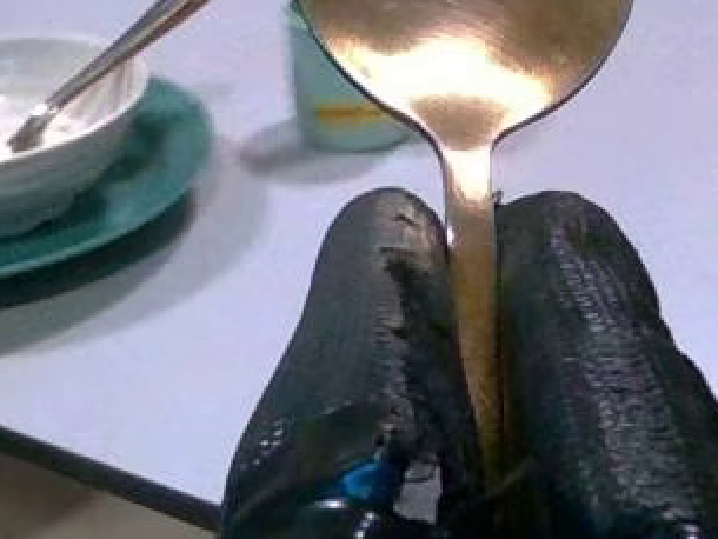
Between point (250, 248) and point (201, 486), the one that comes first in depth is point (201, 486).
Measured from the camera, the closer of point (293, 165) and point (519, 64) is point (519, 64).
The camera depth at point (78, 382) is 40 centimetres.
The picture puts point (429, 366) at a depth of 7 centimetres.
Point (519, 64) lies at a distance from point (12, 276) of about 39 centimetres.
